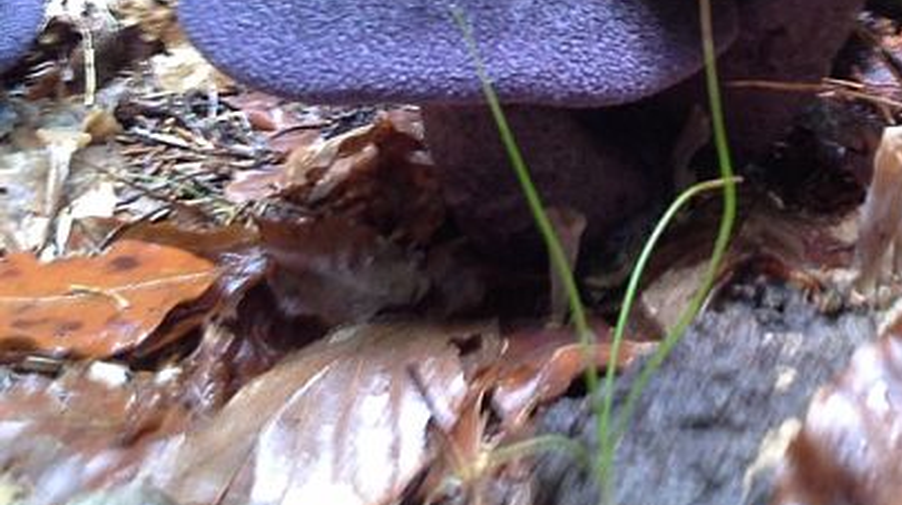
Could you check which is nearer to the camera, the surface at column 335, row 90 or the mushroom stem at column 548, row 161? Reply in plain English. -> Comparing how far the surface at column 335, row 90 and the mushroom stem at column 548, row 161 are from the camera, the nearer is the surface at column 335, row 90.
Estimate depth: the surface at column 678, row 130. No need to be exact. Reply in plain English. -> The camera sees the surface at column 678, row 130 at a depth of 35 cm.
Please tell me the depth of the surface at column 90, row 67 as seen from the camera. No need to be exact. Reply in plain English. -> The picture puts the surface at column 90, row 67 at a depth of 43 cm.
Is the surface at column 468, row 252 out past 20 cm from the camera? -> yes
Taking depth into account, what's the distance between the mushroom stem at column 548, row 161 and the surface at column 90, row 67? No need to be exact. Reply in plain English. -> The mushroom stem at column 548, row 161 and the surface at column 90, row 67 are 17 cm apart.
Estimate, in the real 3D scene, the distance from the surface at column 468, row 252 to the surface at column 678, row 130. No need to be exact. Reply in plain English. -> Between the surface at column 468, row 252 and the surface at column 678, row 130, the distance is 5 cm.
